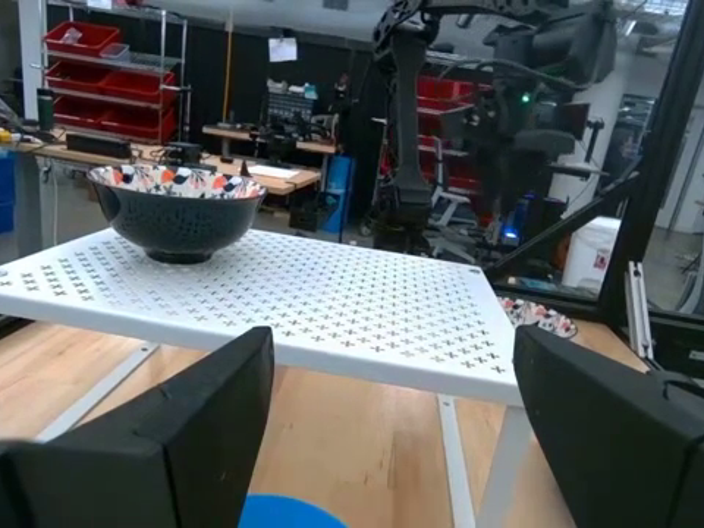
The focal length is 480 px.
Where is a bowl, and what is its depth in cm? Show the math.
Position in the image: (181, 210)
Edges: (102, 210), (253, 220)
Apparent size = sqrt((253 - 102)**2 + (220 - 210)**2) = 151 px
Real size ~ 9.7 cm
Depth = focal length * real size / apparent size = 480 * 9.7 / 151 = 30.8 cm
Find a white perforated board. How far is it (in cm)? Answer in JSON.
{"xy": [389, 317], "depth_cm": 29.1}
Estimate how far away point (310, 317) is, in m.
0.275
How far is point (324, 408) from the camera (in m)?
0.425
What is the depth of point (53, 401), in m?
0.381
